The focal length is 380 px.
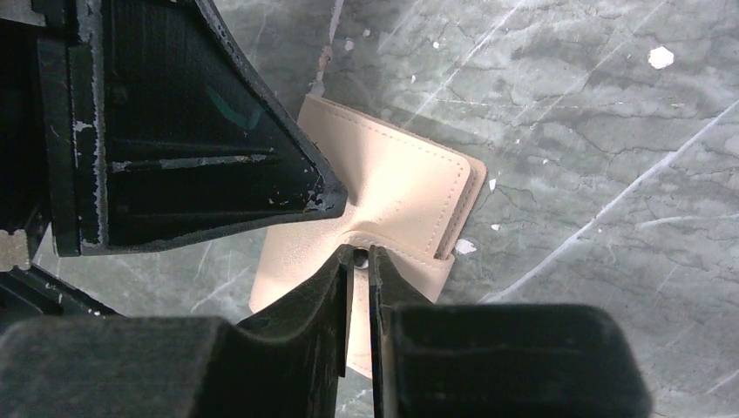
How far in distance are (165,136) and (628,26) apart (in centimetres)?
15.0

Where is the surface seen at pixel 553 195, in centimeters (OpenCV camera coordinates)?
(6.8, -0.4, 14.5)

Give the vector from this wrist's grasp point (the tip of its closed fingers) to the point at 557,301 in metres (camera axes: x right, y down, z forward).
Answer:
(0.080, 0.020, 0.005)

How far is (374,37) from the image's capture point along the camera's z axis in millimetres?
152

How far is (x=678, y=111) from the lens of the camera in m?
0.127

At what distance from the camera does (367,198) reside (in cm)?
15.1

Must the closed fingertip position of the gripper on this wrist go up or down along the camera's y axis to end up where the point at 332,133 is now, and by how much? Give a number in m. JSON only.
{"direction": "up", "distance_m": 0.048}

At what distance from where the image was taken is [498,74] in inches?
5.58

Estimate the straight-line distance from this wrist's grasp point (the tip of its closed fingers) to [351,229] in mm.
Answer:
13

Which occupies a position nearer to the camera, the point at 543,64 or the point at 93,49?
the point at 93,49

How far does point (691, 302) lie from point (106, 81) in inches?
7.69

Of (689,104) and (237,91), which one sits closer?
(237,91)

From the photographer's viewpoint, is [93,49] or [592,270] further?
[592,270]

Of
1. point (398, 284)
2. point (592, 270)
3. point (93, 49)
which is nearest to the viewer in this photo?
point (93, 49)

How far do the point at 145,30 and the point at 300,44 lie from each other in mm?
83

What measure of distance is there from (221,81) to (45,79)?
3.8cm

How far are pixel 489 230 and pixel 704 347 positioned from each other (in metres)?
0.090

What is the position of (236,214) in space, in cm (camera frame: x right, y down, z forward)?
(-4.4, 0.2, 12.0)

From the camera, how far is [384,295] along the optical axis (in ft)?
0.298

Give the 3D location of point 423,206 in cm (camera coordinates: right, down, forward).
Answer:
(1.8, 0.0, 14.4)

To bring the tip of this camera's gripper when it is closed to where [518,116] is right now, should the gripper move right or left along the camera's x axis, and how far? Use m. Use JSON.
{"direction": "right", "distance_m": 0.060}

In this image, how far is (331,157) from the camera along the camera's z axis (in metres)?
0.154

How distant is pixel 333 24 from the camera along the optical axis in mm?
156

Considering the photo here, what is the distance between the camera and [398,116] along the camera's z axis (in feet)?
0.514

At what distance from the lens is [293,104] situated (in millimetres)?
169

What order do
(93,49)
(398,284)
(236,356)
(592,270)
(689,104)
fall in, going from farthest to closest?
(592,270), (689,104), (398,284), (93,49), (236,356)

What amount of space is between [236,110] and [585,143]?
121 millimetres
